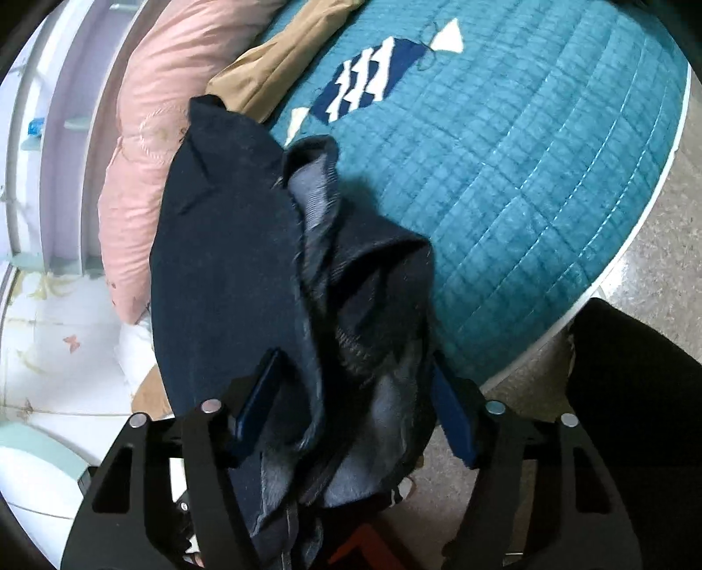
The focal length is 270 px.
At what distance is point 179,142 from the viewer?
1.222 ft

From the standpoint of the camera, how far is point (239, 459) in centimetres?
6.4

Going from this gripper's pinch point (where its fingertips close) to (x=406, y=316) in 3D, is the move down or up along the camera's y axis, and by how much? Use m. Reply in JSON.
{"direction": "up", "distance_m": 0.025}

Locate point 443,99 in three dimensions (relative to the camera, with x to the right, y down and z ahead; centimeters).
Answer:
(4.6, -9.3, 10.5)

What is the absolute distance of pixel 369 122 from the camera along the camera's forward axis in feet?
0.46

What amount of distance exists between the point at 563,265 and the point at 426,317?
0.200 feet

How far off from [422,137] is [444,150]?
1.6cm

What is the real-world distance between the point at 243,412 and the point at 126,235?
24.64 inches

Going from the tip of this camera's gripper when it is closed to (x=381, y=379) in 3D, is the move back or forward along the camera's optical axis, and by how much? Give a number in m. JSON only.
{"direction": "back", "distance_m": 0.024}

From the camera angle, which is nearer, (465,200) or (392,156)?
(465,200)

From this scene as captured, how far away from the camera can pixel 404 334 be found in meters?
0.10

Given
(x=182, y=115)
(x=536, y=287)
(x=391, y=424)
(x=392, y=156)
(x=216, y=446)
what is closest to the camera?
(x=216, y=446)

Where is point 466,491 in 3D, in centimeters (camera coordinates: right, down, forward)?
(27.6, 49.1, 46.5)

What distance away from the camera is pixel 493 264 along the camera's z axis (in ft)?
0.31

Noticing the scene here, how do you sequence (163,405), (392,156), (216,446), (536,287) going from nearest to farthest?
(216,446) → (536,287) → (392,156) → (163,405)

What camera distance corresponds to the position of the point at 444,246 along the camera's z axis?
10.8cm

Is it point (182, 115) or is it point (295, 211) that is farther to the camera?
point (182, 115)

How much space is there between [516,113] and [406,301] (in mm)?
96

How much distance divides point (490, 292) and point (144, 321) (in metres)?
0.87

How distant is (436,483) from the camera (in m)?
0.51

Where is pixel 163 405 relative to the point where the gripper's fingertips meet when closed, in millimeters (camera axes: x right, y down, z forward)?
(-456, 253, 365)

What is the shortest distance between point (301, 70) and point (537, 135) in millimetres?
216

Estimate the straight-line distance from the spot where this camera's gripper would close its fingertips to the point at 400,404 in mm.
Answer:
34

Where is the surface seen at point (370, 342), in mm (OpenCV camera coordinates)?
(7, 21, 98)

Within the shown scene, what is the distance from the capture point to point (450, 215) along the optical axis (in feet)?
0.35

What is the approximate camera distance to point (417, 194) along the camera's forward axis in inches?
4.62

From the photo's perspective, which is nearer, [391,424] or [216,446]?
[216,446]
